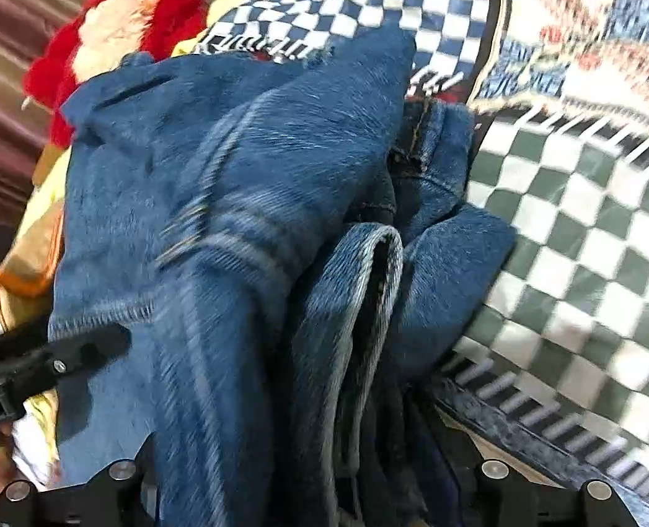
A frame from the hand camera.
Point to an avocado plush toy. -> I don't see any avocado plush toy in this image.
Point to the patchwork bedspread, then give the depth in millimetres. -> (613, 249), 108 mm
